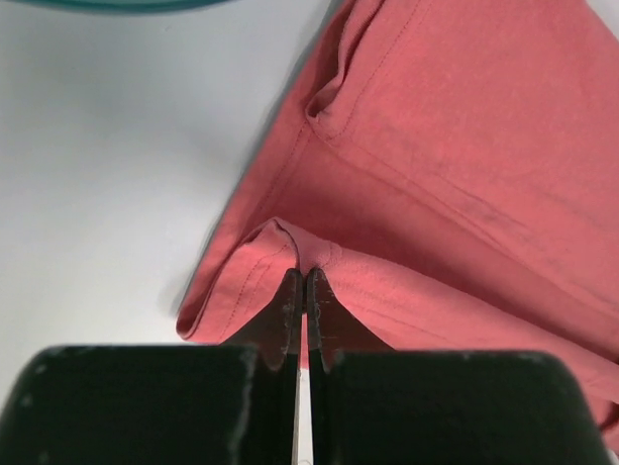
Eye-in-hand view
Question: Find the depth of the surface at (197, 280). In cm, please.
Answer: Looks like 19.1 cm.

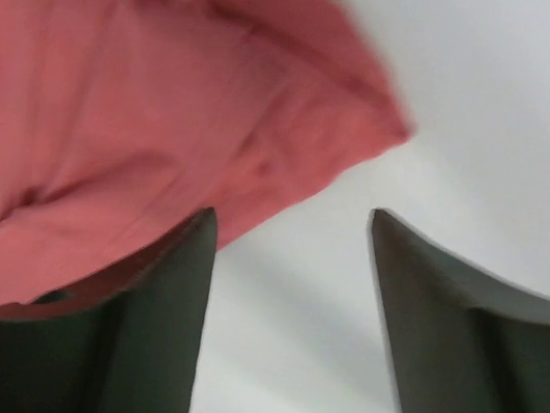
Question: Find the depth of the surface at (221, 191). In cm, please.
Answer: Looks like 27.8 cm.

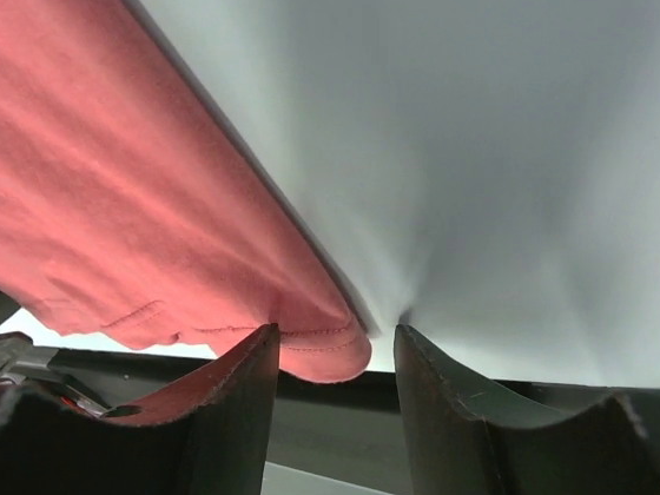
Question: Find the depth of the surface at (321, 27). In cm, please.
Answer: Looks like 9.2 cm.

